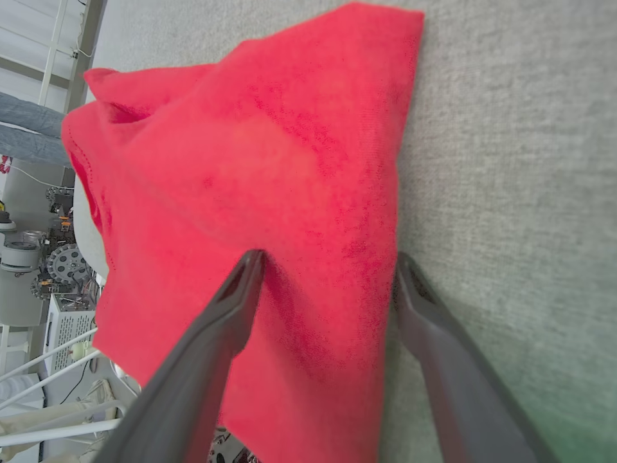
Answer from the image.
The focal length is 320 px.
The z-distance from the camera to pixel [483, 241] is 77 mm.
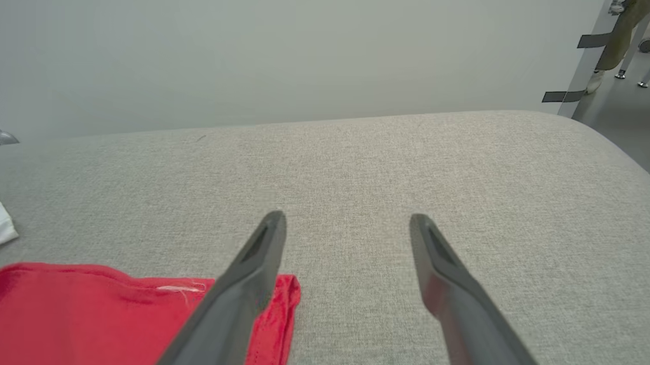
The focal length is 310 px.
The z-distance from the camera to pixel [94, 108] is 643 mm.
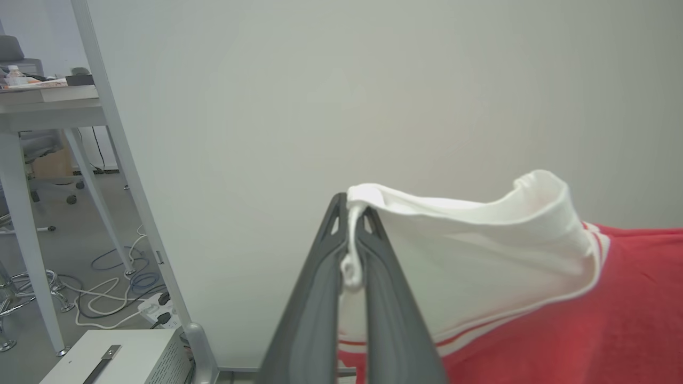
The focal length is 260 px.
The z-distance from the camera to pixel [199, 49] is 390 mm.
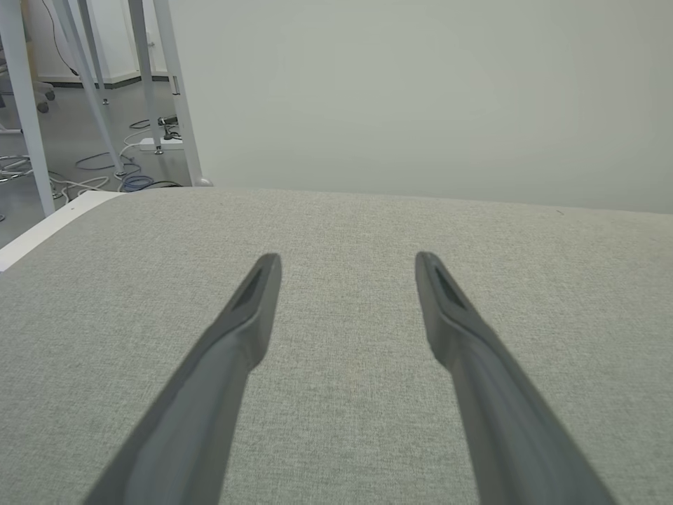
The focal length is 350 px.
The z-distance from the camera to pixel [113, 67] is 2629 mm.
